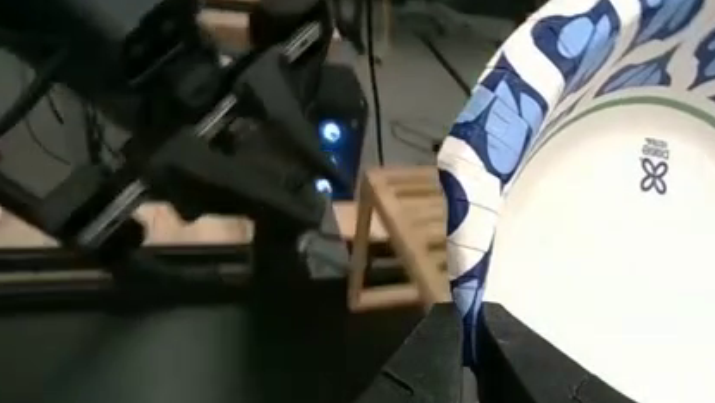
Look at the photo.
<question>Estimate the distance that separates the blue-rimmed bowl near [688, 205] and point [455, 148].
a) 87 mm b) 123 mm</question>
<answer>a) 87 mm</answer>
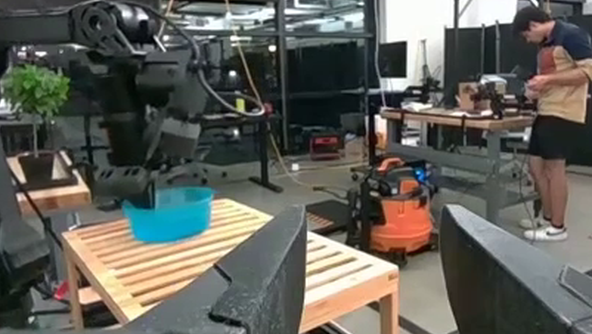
<question>Estimate the distance that separates point [278, 278] and the person near [552, 108].
a) 1492 mm b) 3192 mm</question>
<answer>b) 3192 mm</answer>
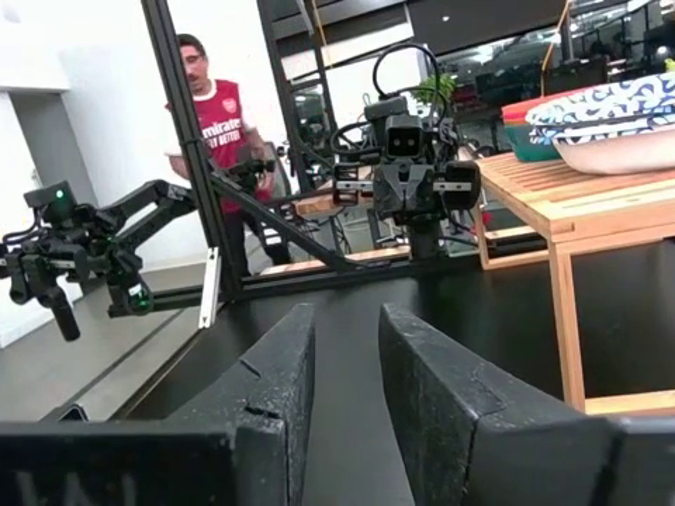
<question>Estimate the distance that separates point [378, 128] and point [308, 333].
a) 589 mm b) 1146 mm c) 4347 mm d) 2232 mm</question>
<answer>a) 589 mm</answer>
